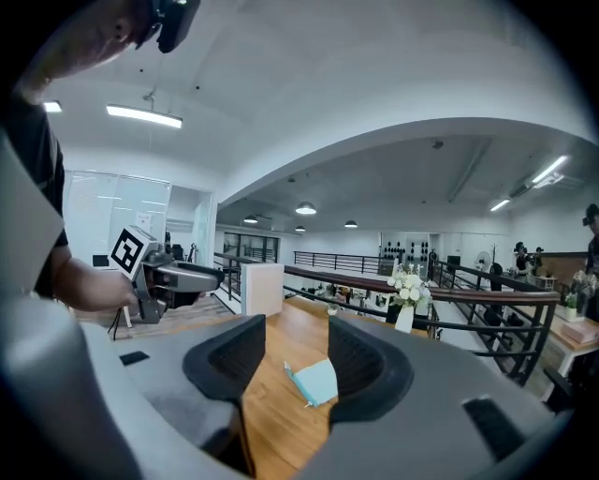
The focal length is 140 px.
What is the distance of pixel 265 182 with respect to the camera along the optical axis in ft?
6.324

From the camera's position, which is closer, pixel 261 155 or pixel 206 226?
pixel 261 155

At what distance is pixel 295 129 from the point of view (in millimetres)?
1435

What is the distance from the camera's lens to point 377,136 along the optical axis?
2.925 feet

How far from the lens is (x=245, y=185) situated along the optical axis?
6.946ft

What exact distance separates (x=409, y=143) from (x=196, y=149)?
14.773 ft

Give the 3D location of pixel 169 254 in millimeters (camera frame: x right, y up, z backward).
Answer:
(-249, -17, -218)

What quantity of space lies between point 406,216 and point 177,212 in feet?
26.792

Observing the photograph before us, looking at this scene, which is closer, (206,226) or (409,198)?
(206,226)

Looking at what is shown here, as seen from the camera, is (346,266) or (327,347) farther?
(346,266)

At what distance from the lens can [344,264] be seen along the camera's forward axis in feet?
21.612

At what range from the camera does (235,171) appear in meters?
2.534

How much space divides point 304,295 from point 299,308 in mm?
344

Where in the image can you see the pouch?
[318,380]

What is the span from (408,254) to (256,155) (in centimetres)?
654.9

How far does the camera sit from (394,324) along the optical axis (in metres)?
0.722

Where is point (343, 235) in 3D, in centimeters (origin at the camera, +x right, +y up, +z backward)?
(216.7, 47.6, -659.2)

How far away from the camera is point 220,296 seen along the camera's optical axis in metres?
2.657
